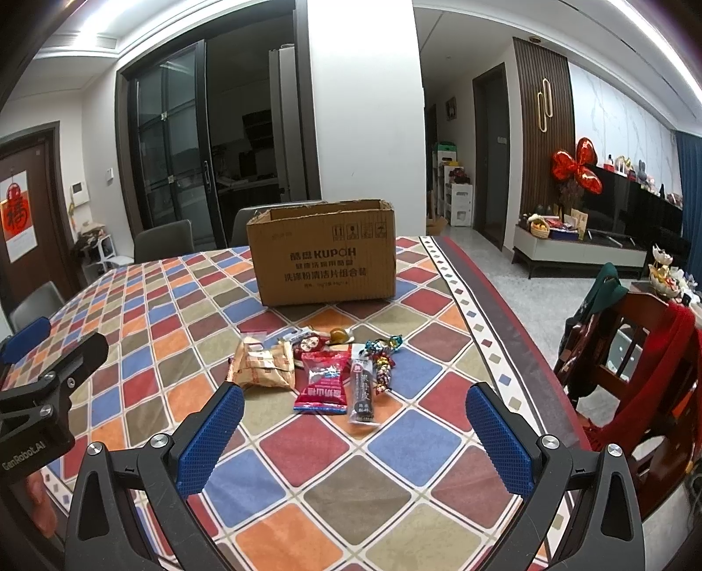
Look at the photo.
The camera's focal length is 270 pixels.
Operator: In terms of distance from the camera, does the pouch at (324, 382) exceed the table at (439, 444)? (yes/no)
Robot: Yes.
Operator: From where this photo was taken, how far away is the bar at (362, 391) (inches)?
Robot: 10.6 inches.
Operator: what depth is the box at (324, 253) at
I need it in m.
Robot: 0.405 metres.
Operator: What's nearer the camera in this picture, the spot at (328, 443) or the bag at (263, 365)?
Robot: The spot at (328, 443).
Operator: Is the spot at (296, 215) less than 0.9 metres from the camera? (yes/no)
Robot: Yes.
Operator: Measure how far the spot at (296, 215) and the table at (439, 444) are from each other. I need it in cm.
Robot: 46.7 centimetres.
